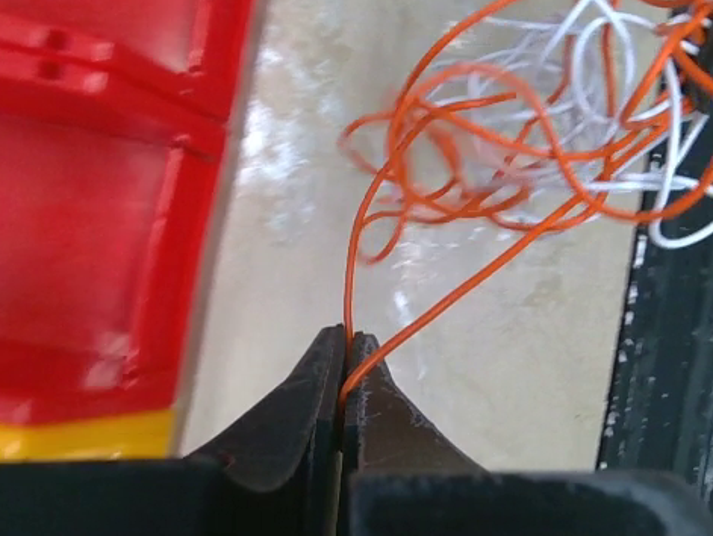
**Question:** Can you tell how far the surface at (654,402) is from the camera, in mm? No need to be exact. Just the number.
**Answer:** 313

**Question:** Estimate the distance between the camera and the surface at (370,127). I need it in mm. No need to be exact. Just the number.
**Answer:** 289

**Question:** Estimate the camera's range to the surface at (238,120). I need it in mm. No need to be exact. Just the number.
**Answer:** 280

